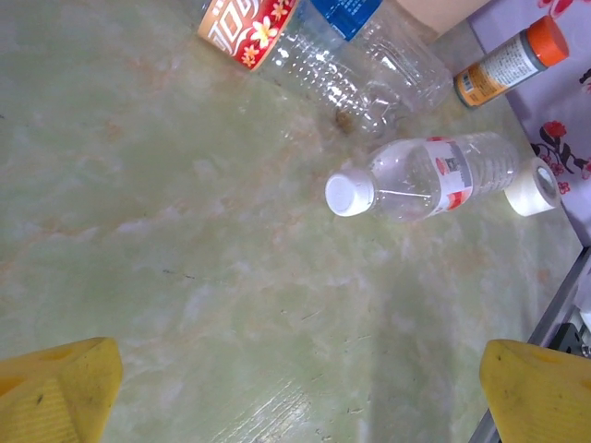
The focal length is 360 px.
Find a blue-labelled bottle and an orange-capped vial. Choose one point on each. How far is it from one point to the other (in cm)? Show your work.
Blue-labelled bottle: at (355, 46), depth ≈ 29.1 cm
Orange-capped vial: at (508, 60), depth ≈ 40.4 cm
Difference in the image plane ≈ 19.5 cm
Depth difference = 40.4 − 29.1 = 11.3 cm
Distance = √(difference in the image plane² + depth difference²) = √(19.5² + 11.3²) = 22.5 cm
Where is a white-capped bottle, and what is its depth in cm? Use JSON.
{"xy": [425, 175], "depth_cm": 26.4}
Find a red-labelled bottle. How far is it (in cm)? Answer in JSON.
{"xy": [249, 18], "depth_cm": 22.7}
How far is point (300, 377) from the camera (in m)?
0.23
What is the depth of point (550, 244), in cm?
48.4
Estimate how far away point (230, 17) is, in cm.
22.6
